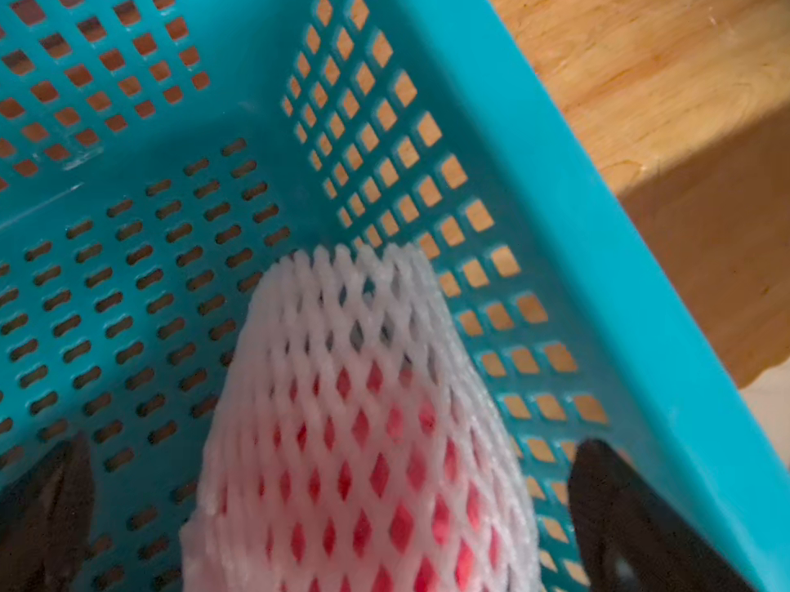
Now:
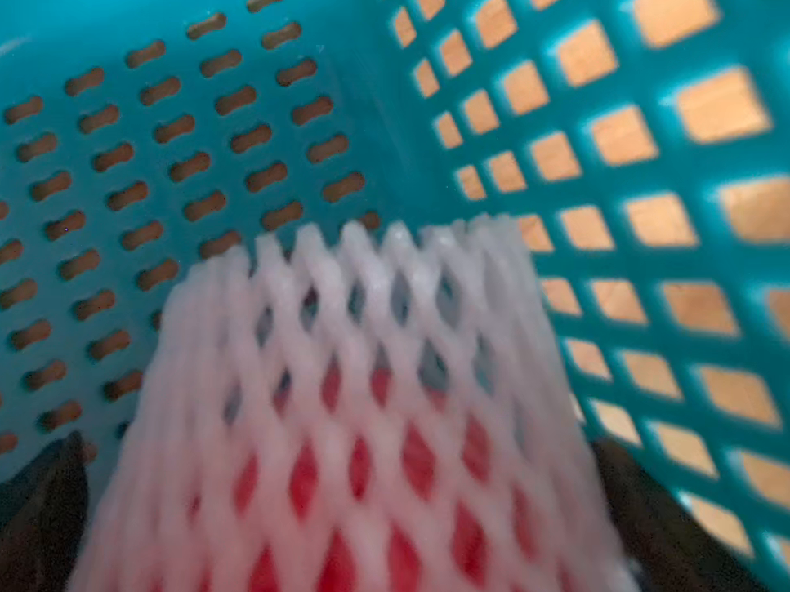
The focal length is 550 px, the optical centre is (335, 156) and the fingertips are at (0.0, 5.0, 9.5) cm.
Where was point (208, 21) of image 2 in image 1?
[197, 164]
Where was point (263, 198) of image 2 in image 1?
[238, 272]
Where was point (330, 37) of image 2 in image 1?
[274, 169]
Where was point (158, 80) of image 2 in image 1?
[168, 203]
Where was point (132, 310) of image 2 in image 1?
[156, 353]
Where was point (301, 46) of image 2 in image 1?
[257, 174]
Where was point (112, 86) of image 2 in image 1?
[138, 210]
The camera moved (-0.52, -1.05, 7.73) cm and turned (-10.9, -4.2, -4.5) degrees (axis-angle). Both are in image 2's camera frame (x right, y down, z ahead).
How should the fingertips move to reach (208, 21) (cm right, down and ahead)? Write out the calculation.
Same point in image 1: (197, 164)
Lens distortion: small
Corrected for the turn = (197, 164) rotated by (10.9, 4.2, 4.5) degrees = (241, 50)
Parallax in x = 241 - 208 = 33 px
Pixels from centre = 241 - 335 = -94 px
Depth = (focal length * move right - pixels from centre * move ahead) / parallax = (550 * (-0.52) - (-94) * 7.73) / 33 = (-286 - (-726.62)) / 33 = 440.62 / 33 = 13.4 cm
Right of the camera: about -3.1 cm
Down from the camera: about -3.1 cm
From the fingertips = (right, down, depth) - fingertips = (-3.1, -3.1, 13.4) - (0.0, 5.0, 9.5) = (-3.1, -8.1, 3.9) cm
Would closing now pinch that exact spot? no
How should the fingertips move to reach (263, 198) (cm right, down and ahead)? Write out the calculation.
Same point in image 1: (238, 272)
Lens distortion: small, but non-square pixels can throw off triangulation
Depth: about 12.5 cm
Right of the camera = (x - centre x) * depth / focal length = (263 - 335) * 12.5 / 550 = -1.6 cm
Down from the camera = (y - centre y) * depth / focal length = (198 - 156) * 12.5 / 550 = 1.0 cm
From the fingertips = (right, down, depth) - fingertips = (-1.6, 1.0, 12.5) - (0.0, 5.0, 9.5) = (-1.6, -4.0, 3.0) cm
Would closing now pinch that exact spot? no
